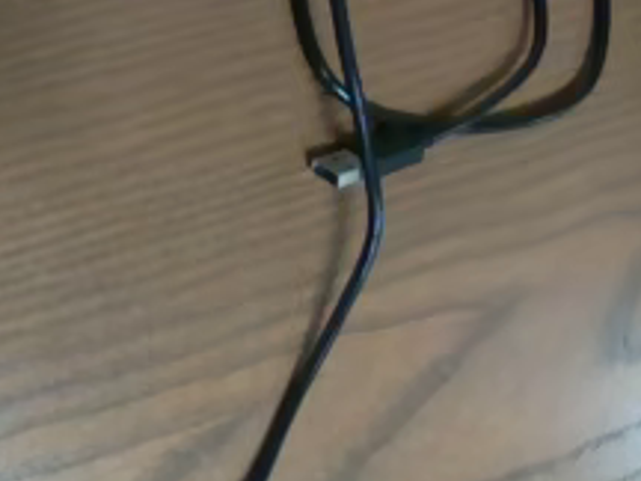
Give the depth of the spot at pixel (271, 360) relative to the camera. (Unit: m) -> 0.286 meters
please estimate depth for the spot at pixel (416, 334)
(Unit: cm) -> 31.9 centimeters
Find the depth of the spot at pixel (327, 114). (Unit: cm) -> 29.8 centimeters
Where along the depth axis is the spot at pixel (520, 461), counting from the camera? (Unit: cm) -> 34.7 centimeters
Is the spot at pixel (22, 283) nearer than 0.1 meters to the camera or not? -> no
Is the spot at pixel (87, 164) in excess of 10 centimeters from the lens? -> yes
